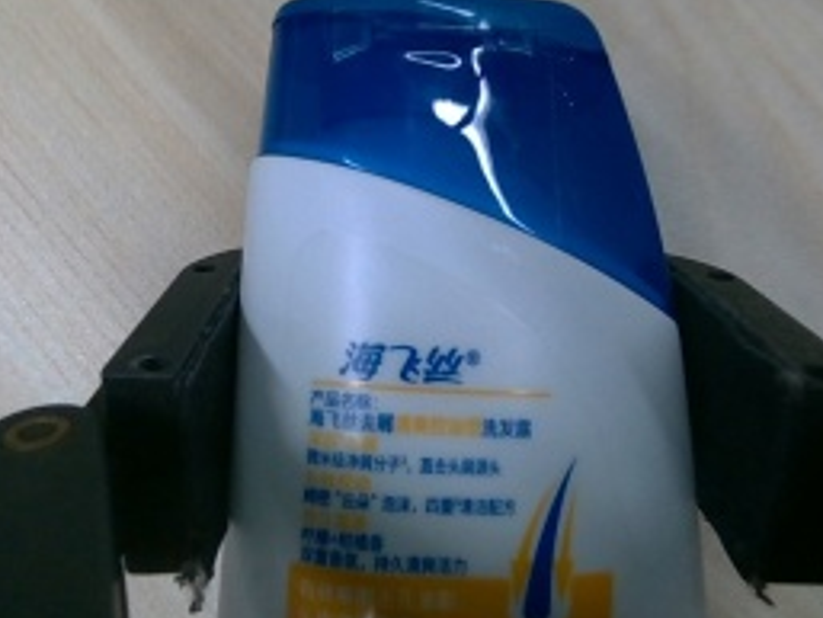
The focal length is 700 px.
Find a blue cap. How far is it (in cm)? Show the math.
Location: (443, 91)
Endpoints: (457, 202), (535, 2)
Span in the image = √((535 - 457)² + (202 - 2)²) = 215 px
Physical span ≈ 2.4 cm
Distance = focal length × physical span / span in the image = 700 × 2.4 / 215 = 7.8 cm
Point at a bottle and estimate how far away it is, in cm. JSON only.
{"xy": [462, 443], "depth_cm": 6.7}
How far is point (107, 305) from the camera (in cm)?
11.2
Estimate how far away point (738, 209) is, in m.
0.114
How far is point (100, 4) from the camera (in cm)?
11.8
